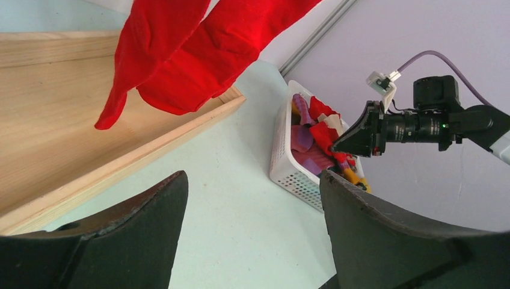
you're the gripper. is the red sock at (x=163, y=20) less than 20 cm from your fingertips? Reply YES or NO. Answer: YES
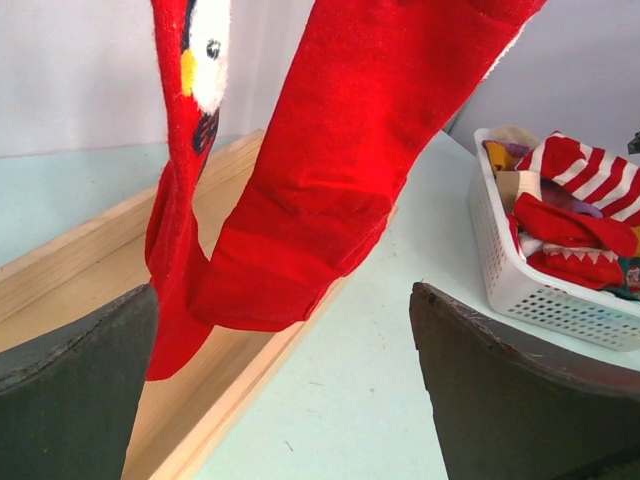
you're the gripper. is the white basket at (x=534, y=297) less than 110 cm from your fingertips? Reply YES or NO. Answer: YES
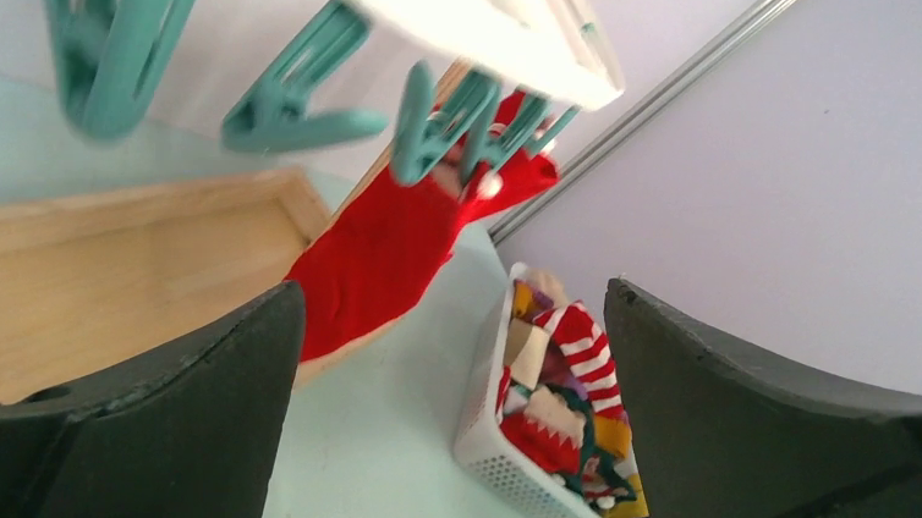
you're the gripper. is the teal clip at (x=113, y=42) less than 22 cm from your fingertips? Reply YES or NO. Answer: YES
